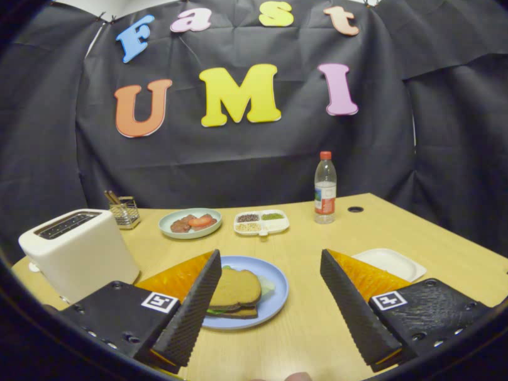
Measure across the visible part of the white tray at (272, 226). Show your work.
Real size: about 16.3 cm
Opposite edges: (233, 226), (289, 220)
Size in the image = sqrt((289 - 233)^2 + (226 - 220)^2) = 56 px
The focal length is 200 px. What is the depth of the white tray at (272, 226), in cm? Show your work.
Depth = focal length * real size / size in the image = 200 * 16.3 / 56 = 58.2 cm
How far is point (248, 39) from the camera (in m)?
0.818
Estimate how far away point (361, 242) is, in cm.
42.3
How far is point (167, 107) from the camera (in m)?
0.804
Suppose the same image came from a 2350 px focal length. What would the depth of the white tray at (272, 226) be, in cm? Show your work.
Depth = focal length * real size / size in the image = 2350 * 16.3 / 56 = 684.0 cm
